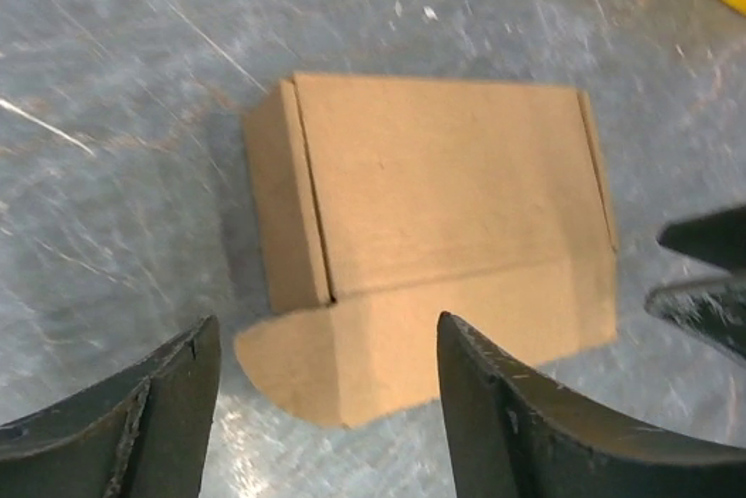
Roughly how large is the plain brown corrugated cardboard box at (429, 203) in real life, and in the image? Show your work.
True span ~ 14.3 cm
Opposite edges: (423, 402), (434, 79)
Span in pixels = sqrt((434 - 423)**2 + (402 - 79)**2) = 323 px
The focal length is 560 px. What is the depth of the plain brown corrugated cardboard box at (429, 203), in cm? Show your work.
Depth = focal length * true span / span in pixels = 560 * 14.3 / 323 = 24.8 cm
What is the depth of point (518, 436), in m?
0.083
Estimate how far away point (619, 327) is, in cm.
37.4
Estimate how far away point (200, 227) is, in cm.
24.4
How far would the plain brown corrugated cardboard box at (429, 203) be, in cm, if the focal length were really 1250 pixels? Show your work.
Depth = focal length * true span / span in pixels = 1250 * 14.3 / 323 = 55.3 cm
